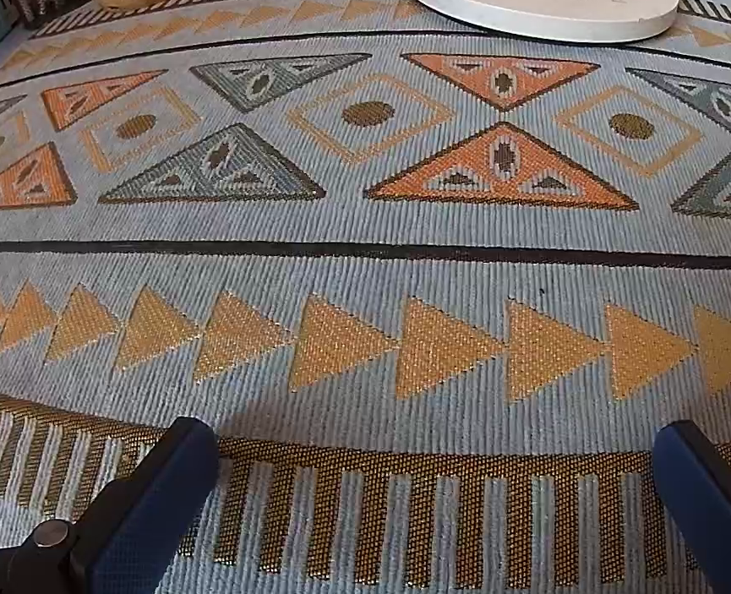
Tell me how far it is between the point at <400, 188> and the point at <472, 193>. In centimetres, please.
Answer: 2.3 centimetres
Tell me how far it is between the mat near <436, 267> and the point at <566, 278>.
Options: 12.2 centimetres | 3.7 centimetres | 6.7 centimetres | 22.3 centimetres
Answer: 3.7 centimetres
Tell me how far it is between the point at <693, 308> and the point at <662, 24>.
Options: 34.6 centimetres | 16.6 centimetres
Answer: 16.6 centimetres
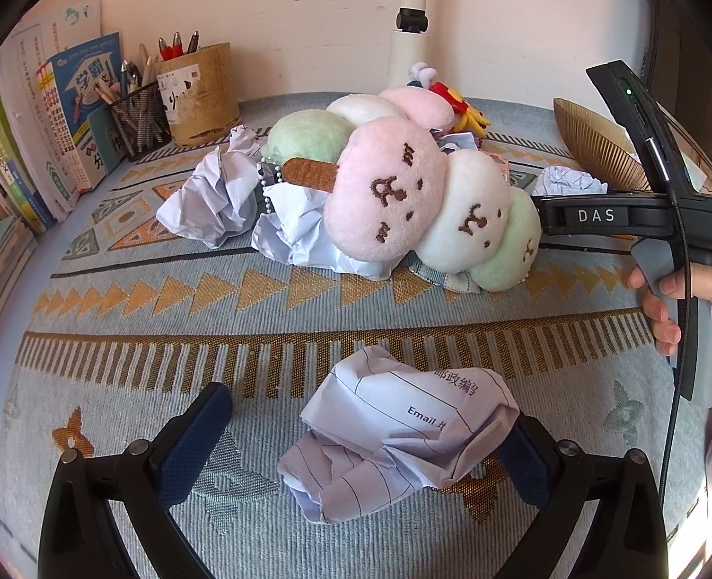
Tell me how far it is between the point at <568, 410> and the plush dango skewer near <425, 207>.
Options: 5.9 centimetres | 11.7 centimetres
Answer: 11.7 centimetres
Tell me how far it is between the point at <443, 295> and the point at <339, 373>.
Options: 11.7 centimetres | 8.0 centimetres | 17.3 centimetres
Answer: 8.0 centimetres
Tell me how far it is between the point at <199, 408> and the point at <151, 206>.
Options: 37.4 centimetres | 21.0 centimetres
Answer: 21.0 centimetres
